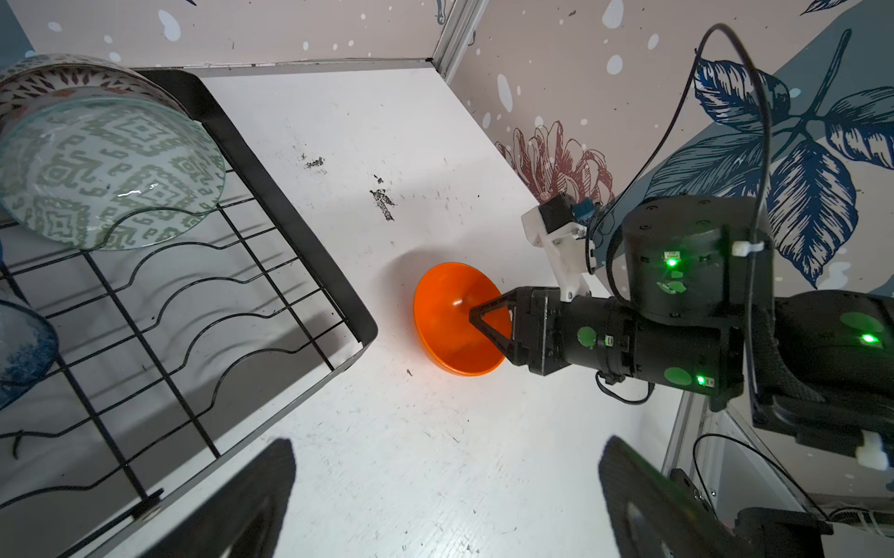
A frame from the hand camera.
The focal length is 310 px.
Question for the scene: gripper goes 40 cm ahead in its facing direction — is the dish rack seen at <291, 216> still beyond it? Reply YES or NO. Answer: NO
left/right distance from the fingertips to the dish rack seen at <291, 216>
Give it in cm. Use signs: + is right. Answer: -13.3
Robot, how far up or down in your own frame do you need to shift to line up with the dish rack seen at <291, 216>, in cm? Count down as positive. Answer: -0.4
